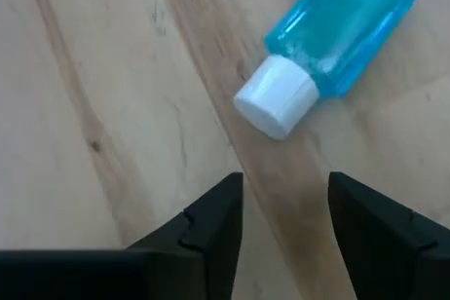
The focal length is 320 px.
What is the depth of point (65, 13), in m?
0.124
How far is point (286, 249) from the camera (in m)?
0.106
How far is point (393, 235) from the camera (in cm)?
6.5
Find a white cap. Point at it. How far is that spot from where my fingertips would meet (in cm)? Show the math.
Where the fingertips would meet: pixel (284, 183), depth ≈ 11.0 cm
White cap: pixel (276, 95), depth ≈ 9.9 cm
Forward = object depth − fingertip depth = 9.9 − 11.0 = -1.1 cm
Right of the fingertips ≈ -0.3 cm
Down from the fingertips ≈ -2.9 cm
Distance = √(forward² + right² + down²) = √((-1.1)² + (-0.3)² + (-2.9)²) = 3.1 cm
